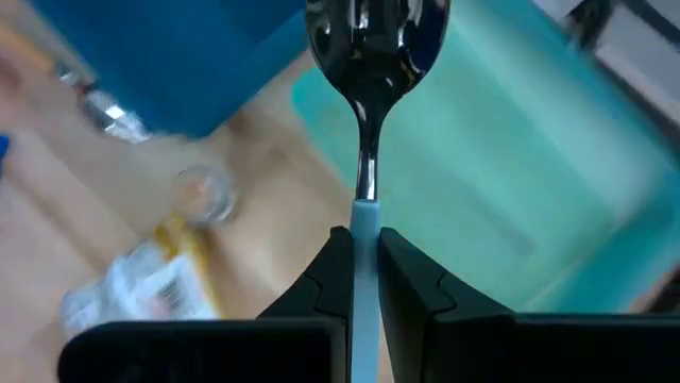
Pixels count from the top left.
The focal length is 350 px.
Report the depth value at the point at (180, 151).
29.3 centimeters
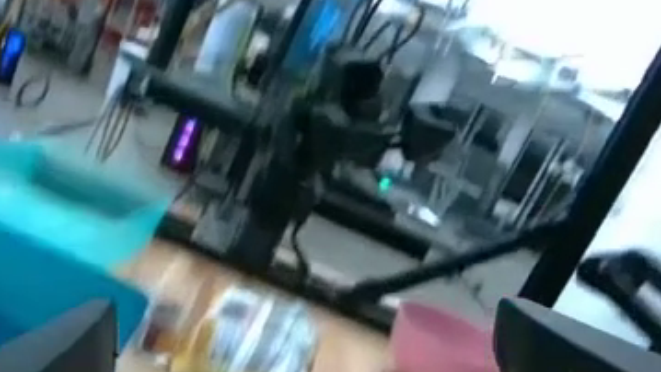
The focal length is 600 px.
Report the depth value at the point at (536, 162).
465.6 centimeters
